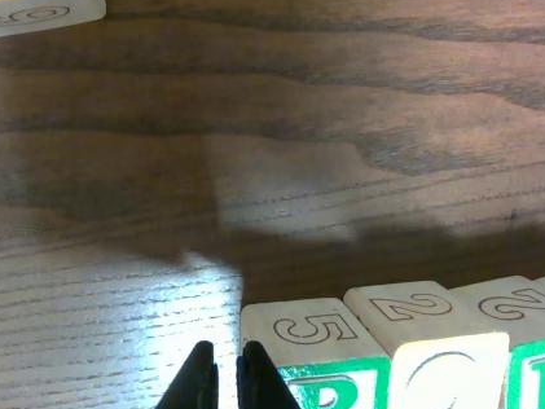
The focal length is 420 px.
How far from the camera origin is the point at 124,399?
0.118m

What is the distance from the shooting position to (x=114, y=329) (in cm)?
11.2

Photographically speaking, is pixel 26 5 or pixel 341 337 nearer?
pixel 26 5

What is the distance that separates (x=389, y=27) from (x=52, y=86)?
0.084m

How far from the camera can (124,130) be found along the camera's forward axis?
0.101m

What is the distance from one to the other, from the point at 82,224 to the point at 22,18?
4.9 cm

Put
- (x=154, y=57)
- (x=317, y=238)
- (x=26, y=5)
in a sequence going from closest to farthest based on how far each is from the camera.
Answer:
(x=26, y=5) < (x=154, y=57) < (x=317, y=238)

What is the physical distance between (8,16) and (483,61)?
0.114m

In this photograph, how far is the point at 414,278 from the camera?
13.1 cm

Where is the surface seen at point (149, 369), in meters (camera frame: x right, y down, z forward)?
(-0.036, 0.048, 0.117)

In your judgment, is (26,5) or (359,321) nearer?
(26,5)

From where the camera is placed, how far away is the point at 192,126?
104 millimetres

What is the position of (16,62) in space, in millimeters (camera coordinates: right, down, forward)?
(-59, -33, 91)

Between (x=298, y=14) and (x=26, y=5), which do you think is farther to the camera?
(x=298, y=14)

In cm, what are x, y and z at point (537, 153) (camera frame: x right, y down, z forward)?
(7.6, -1.5, 13.1)

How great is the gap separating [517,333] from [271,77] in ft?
0.292

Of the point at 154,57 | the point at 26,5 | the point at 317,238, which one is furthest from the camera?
the point at 317,238

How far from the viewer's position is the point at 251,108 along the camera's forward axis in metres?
0.107

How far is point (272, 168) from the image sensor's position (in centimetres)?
11.2

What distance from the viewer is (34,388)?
11.0cm

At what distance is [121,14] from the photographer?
94 millimetres

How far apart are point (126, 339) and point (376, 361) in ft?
0.218

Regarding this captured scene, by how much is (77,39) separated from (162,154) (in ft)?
0.108
